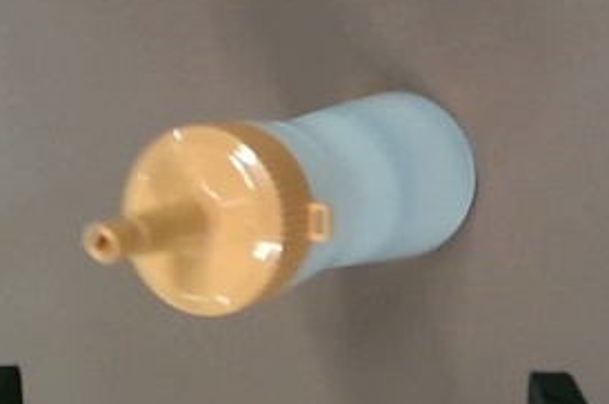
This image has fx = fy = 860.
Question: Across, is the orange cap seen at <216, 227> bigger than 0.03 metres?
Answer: yep

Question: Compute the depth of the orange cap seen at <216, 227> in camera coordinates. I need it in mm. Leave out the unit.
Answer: 235

